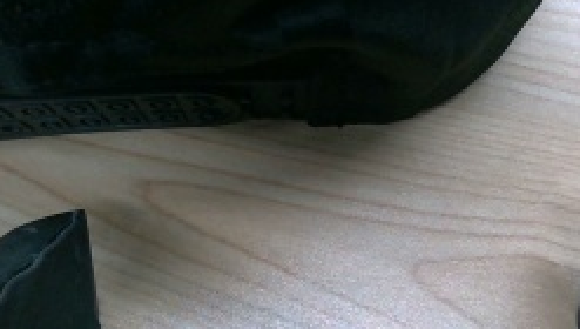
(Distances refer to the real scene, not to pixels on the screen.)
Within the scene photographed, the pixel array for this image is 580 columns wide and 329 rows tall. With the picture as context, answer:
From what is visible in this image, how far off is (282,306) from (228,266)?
0.049ft

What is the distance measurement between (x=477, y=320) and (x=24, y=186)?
4.25 inches

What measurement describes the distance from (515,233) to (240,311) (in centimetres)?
6.4

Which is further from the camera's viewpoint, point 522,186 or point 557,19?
point 557,19

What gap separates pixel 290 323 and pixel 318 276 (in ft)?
0.039

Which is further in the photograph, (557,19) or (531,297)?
(557,19)

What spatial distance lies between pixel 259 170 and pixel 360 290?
37 mm

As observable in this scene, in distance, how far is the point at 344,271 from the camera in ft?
0.362

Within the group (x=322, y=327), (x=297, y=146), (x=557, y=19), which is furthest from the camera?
(x=557, y=19)

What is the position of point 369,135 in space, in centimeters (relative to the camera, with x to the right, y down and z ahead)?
(2.0, -0.7, 12.8)

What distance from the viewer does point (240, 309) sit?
0.107 metres

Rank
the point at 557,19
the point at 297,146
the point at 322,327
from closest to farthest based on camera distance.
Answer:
the point at 322,327 < the point at 297,146 < the point at 557,19

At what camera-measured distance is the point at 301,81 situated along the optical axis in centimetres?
10.5

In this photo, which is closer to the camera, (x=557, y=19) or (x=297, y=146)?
(x=297, y=146)

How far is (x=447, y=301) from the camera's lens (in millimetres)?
107

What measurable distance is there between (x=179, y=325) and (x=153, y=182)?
0.036 m

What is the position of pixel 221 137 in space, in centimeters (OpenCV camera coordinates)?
(-1.7, -0.7, 12.9)

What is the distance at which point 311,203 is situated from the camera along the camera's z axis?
119 mm

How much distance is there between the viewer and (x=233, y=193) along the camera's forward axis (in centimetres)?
12.1

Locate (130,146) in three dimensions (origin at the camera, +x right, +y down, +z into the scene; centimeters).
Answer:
(-4.0, -0.4, 12.8)

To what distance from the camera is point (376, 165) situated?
124mm

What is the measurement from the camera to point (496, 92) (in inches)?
5.30

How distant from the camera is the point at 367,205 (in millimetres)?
119
